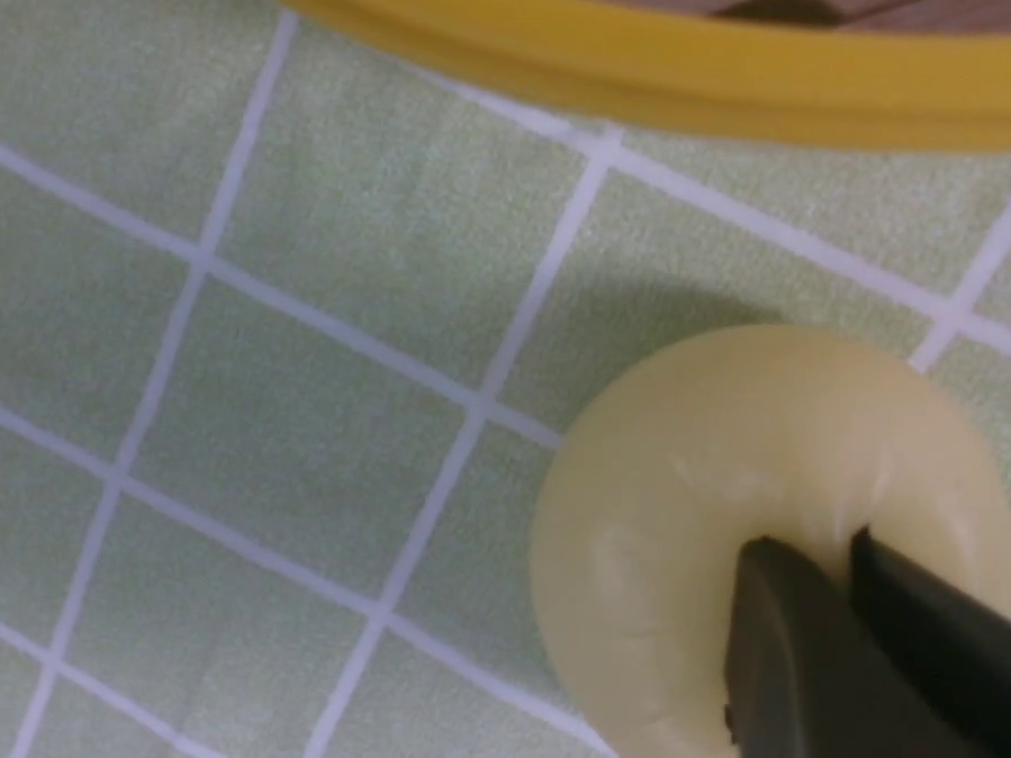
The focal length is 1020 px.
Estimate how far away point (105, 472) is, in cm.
16.7
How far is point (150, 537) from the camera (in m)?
0.167
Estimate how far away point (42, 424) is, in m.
0.167
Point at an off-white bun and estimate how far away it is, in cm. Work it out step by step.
Location: (769, 433)
Endpoints: (542, 632), (965, 416)
Size in pixels = √((965 - 542)² + (632 - 416)²) = 475 px
Real size ≈ 5.4 cm
Depth = focal length · real size / size in pixels = 1020 · 5.4 / 475 = 11.6 cm
